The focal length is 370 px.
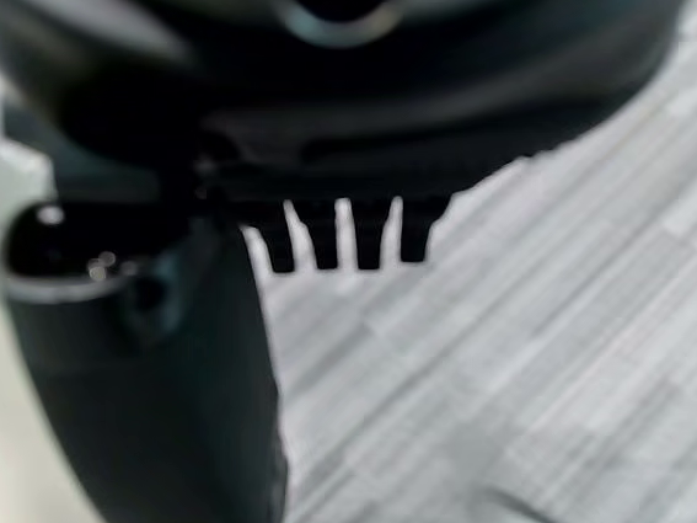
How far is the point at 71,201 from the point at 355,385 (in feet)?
2.031

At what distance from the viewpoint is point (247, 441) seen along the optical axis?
0.098 metres

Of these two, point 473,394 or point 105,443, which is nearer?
point 105,443

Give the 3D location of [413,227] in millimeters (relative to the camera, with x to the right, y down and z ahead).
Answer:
(26, -14, 146)

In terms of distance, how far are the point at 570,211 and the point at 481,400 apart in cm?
39.5

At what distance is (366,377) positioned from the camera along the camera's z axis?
0.644 meters

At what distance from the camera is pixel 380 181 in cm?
6.6

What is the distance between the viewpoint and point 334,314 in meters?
0.714

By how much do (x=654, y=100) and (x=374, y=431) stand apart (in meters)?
0.851

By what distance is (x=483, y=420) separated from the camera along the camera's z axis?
567mm

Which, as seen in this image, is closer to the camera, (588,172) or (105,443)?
(105,443)

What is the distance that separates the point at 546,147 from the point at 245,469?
103 millimetres

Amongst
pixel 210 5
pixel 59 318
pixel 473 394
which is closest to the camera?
pixel 210 5

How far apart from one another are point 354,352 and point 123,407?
61.4 centimetres

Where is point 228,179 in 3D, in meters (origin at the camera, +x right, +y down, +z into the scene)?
(-0.021, -0.015, 0.068)

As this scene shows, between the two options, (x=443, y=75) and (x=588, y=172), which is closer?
(x=443, y=75)

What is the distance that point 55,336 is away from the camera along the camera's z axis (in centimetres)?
6.5

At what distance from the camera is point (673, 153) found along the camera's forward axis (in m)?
0.683

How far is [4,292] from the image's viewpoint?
0.063m

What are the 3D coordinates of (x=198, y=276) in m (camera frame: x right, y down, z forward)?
(-0.030, 0.003, 0.076)

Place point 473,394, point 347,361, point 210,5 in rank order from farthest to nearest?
point 347,361 → point 473,394 → point 210,5

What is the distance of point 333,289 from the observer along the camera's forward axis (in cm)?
73.8

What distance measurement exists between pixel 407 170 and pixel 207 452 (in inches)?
3.05
